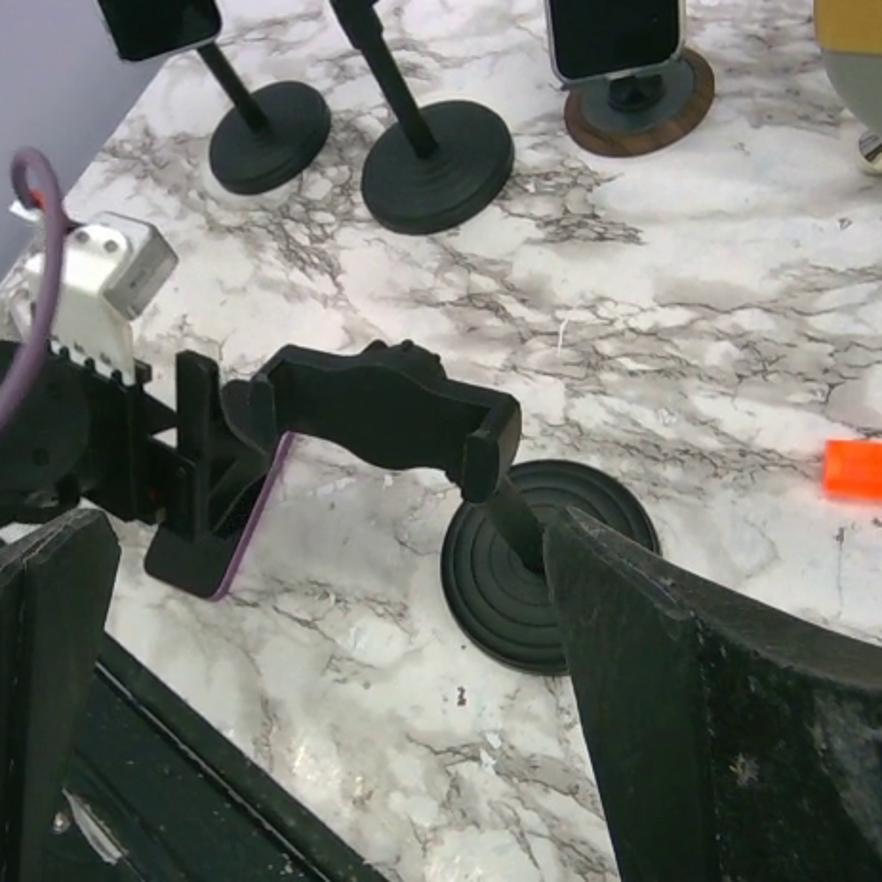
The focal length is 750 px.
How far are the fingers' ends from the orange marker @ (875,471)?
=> The orange marker @ (875,471) is 30.4 cm away.
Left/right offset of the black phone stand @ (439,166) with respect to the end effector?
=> That's 6.7 cm to the right.
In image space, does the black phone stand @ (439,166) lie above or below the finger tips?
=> In the 2D image, the black phone stand @ (439,166) is above the finger tips.
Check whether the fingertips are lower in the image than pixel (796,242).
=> Yes.
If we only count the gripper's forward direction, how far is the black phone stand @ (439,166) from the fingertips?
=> Approximately 39.5 cm.
